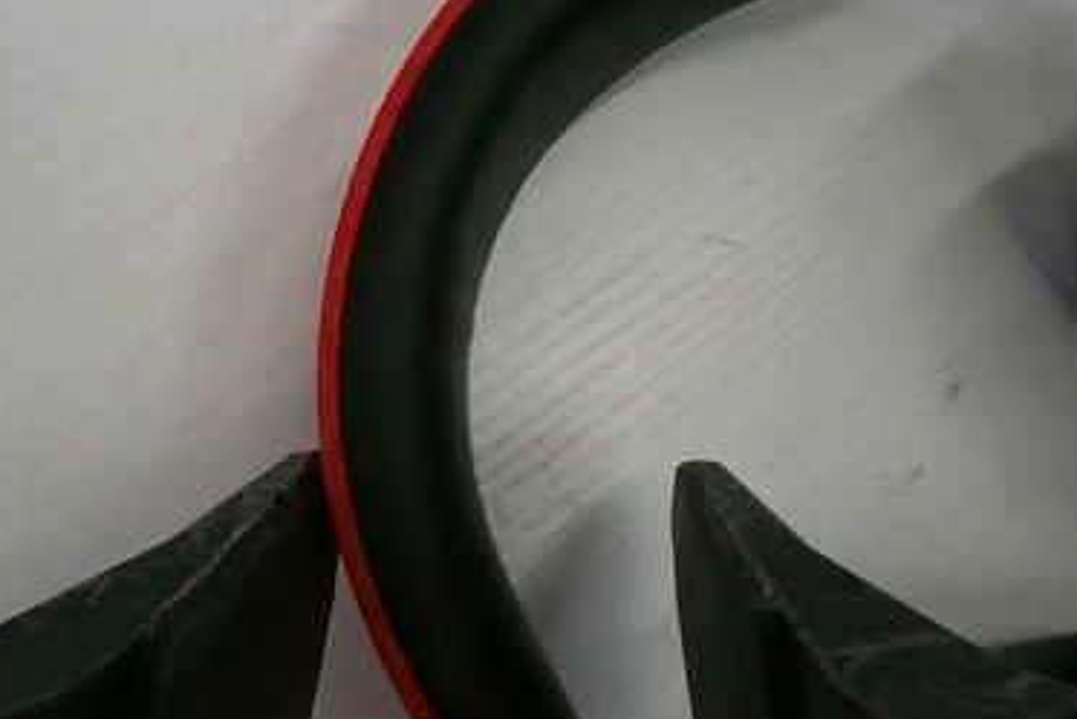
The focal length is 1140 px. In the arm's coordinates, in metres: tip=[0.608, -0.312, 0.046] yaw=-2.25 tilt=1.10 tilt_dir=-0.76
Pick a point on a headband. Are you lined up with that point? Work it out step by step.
Headband: at (417, 232)
Where the gripper would land if it went straight down: (493, 493)
Error right in the image: about -0.012 m
Error up in the image: about 0.028 m
Image right, in the arm's axes = (cos(yaw), sin(yaw)) = (cos(-2.25), sin(-2.25)) = (-0.628, -0.778)
Image up, in the arm's axes = (-sin(yaw), cos(yaw)) = (0.778, -0.628)
Move = error right * image right + error up * image up = -0.012 * (-0.628, -0.778) + 0.028 * (0.778, -0.628) = (0.029, -0.008) m
New position = tip + move = (0.608, -0.312) + (0.029, -0.008) = (0.637, -0.320) m
Length of the move = sqrt(0.029^2 + (-0.008)^2) = 0.030 m
Lined up (within 0.02 m)? 0.030 >= 0.02, so no
